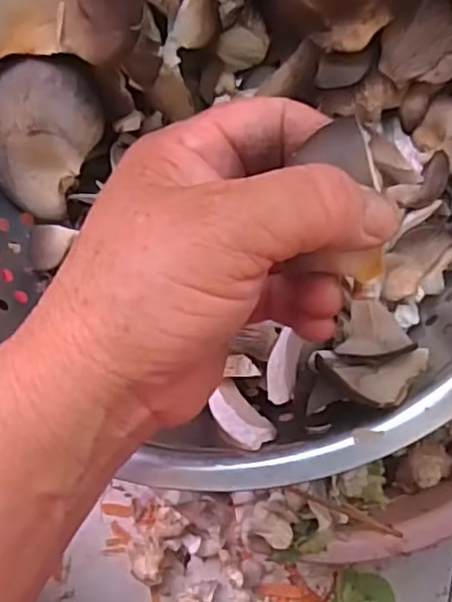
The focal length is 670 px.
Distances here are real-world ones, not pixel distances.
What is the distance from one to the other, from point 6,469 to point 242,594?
21.99 inches

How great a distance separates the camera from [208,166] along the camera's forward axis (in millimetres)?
206

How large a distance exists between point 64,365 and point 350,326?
18.6cm

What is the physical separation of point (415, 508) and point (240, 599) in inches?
9.66

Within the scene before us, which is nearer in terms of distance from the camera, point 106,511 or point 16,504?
point 16,504

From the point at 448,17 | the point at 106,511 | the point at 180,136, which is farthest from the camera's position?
the point at 106,511

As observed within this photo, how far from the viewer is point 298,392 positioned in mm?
313

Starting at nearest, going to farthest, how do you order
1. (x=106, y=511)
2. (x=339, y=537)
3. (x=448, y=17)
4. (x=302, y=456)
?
(x=302, y=456)
(x=448, y=17)
(x=339, y=537)
(x=106, y=511)

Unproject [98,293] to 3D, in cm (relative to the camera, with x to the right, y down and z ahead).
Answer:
(-3.5, -0.2, 18.4)

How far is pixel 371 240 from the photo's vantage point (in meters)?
0.20

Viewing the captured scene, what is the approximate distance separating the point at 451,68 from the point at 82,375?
0.913ft

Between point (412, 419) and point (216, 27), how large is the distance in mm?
229

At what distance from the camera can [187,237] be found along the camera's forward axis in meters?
0.18

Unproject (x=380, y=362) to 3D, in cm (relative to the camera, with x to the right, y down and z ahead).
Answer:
(7.4, 3.0, 32.2)

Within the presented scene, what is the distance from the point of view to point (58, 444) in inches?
7.33

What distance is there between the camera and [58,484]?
0.19 m

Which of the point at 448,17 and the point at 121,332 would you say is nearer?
the point at 121,332

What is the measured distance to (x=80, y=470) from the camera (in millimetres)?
194

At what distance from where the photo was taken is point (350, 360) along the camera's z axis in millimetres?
323

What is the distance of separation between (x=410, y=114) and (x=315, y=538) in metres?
0.30

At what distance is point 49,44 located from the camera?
33.9 cm

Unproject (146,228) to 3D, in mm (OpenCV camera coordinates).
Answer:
(-22, -19, 182)

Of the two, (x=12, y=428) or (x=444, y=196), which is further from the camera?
(x=444, y=196)
